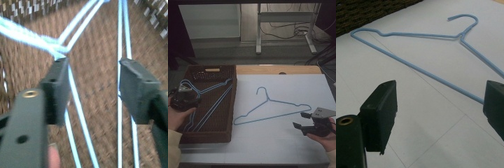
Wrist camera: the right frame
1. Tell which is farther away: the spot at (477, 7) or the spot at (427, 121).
spot at (477, 7)
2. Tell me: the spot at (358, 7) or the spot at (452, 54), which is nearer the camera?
spot at (452, 54)
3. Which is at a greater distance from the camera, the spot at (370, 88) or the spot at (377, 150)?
spot at (370, 88)
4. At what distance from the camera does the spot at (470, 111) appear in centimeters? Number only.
19.1
